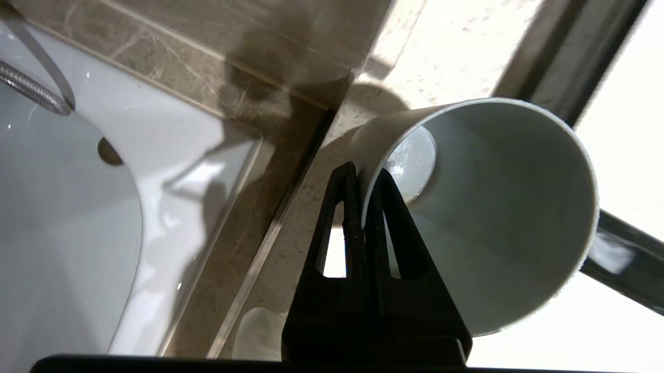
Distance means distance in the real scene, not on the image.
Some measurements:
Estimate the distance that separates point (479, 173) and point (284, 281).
The vector from point (479, 173) to point (284, 281) has a length of 0.150 meters.
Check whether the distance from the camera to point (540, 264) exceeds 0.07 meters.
yes
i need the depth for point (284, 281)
Point (284, 281) sits 0.240 meters from the camera.
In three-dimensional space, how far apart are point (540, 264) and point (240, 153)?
The 3D distance between point (540, 264) and point (240, 153) comes to 0.402 meters.
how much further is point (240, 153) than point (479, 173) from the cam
Seen from the camera, point (240, 153) lies further off than point (479, 173) by about 0.298 meters.
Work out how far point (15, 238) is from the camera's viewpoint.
The image puts point (15, 238) at a depth of 0.840 meters.
